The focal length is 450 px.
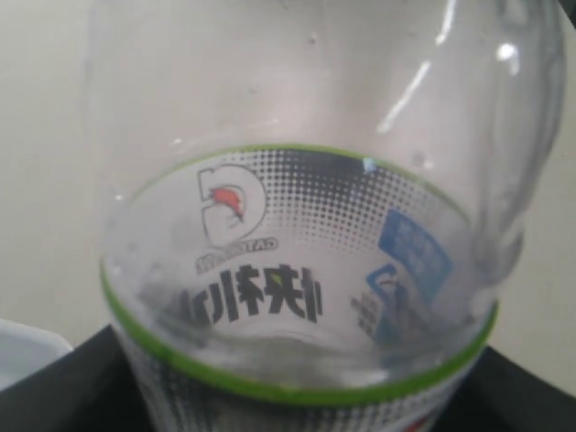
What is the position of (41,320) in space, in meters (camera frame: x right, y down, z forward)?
(-0.113, 0.048, 0.210)

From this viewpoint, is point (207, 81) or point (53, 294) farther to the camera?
point (207, 81)

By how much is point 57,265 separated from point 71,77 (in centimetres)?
19.4

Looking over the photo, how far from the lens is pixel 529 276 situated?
226 mm

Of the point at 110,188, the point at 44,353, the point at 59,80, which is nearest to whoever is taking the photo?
the point at 44,353

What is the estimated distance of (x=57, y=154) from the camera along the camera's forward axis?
0.29 meters

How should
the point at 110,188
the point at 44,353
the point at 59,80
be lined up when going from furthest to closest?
1. the point at 59,80
2. the point at 110,188
3. the point at 44,353

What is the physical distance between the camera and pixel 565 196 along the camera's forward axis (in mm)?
266

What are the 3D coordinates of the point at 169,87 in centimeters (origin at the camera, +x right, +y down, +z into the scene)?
(-8.2, -8.9, 30.9)

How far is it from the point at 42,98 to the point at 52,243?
0.15 meters

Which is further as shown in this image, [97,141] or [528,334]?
[97,141]

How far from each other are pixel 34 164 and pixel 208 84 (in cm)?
12.3

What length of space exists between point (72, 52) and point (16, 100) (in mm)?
76

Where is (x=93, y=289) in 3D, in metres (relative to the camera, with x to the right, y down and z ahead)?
(-0.094, 0.036, 0.221)

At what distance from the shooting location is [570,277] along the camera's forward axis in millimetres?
226

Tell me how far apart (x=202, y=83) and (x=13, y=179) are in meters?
0.13

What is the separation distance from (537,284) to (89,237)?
230 mm

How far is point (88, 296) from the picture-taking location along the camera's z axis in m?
0.22

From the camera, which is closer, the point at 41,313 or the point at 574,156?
the point at 41,313

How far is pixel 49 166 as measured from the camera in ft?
0.94

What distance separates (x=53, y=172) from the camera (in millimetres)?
282

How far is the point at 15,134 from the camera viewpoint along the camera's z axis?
1.011 ft

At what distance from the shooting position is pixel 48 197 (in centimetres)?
26.7
